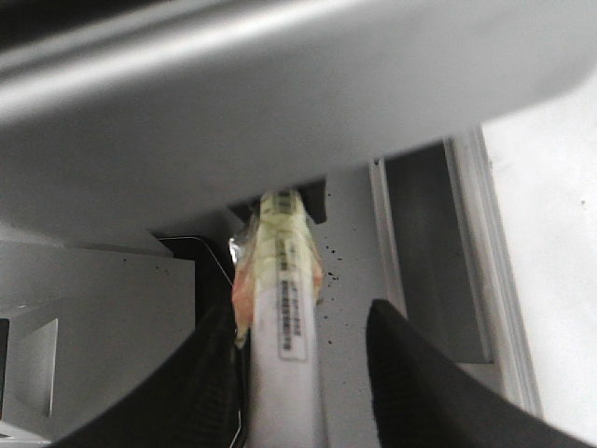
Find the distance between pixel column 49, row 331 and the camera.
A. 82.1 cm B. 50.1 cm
B.
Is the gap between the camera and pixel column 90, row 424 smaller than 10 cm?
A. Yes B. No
A.
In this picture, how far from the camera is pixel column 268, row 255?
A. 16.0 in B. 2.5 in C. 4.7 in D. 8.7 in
C.
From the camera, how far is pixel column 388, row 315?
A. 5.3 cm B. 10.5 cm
B.
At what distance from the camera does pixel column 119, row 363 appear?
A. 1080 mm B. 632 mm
B.
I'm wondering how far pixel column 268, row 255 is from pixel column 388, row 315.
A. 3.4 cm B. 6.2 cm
A.
